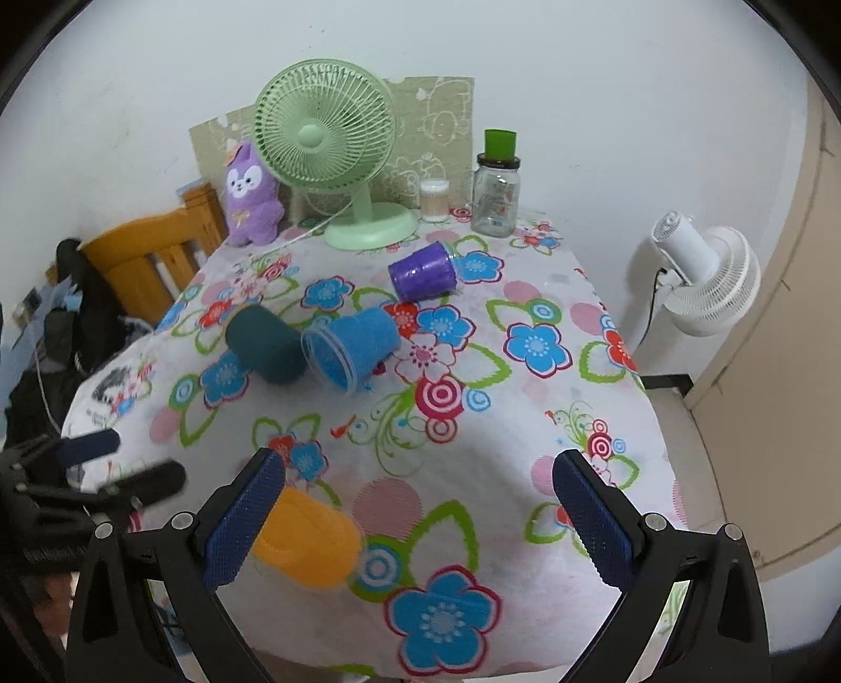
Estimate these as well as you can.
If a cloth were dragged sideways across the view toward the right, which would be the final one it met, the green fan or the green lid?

the green lid

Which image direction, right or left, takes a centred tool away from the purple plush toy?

right

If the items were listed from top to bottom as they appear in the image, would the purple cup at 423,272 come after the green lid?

yes

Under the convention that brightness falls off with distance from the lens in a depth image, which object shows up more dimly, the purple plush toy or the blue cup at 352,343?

the purple plush toy

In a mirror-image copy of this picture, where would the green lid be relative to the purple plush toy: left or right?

left

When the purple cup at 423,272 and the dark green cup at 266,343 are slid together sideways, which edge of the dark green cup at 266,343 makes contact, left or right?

right

